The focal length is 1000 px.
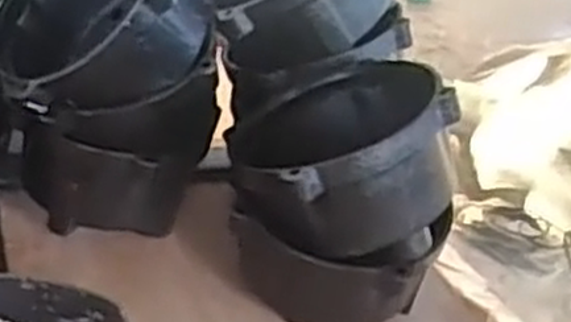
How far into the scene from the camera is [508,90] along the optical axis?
1.799m

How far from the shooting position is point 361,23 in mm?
644

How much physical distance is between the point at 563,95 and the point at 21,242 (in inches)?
50.41

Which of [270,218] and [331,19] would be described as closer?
[270,218]

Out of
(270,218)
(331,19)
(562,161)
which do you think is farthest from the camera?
(562,161)

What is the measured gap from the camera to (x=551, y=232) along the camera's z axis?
156.4 centimetres

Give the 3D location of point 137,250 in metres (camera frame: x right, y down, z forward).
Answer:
(-0.097, 0.059, 0.658)

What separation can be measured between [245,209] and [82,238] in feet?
0.470

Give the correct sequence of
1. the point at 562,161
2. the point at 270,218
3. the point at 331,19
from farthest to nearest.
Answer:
1. the point at 562,161
2. the point at 331,19
3. the point at 270,218

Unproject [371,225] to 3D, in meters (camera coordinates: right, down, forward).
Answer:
(0.046, 0.034, 0.547)

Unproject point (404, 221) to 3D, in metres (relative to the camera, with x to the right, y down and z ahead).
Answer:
(0.064, 0.033, 0.551)

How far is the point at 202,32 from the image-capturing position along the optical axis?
0.593 m

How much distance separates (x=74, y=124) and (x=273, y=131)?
0.127 meters

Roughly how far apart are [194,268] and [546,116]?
3.944 feet

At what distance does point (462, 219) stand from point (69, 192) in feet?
3.461

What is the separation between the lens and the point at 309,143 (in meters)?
0.645

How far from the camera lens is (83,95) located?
22.82 inches

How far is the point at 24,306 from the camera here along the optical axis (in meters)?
0.532

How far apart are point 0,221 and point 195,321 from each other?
16.3cm

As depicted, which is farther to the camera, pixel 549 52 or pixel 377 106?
pixel 549 52

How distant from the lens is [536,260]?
1.512 meters

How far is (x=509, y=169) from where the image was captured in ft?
5.785
